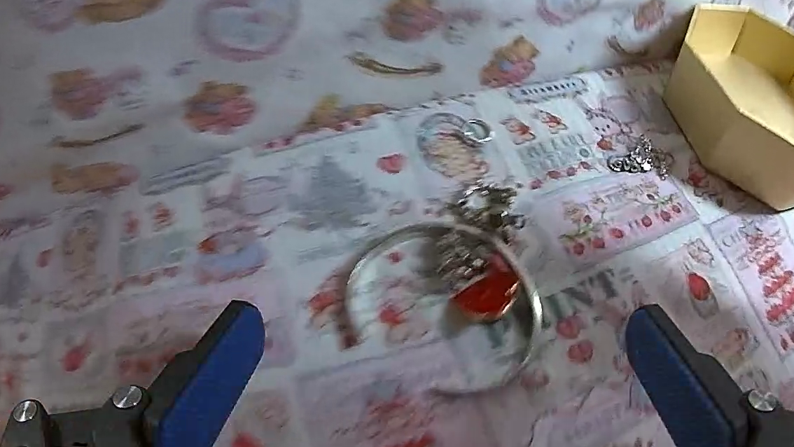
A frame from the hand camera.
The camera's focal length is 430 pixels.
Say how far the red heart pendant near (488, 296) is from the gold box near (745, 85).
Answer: 218 mm
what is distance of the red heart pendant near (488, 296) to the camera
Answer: 147 mm
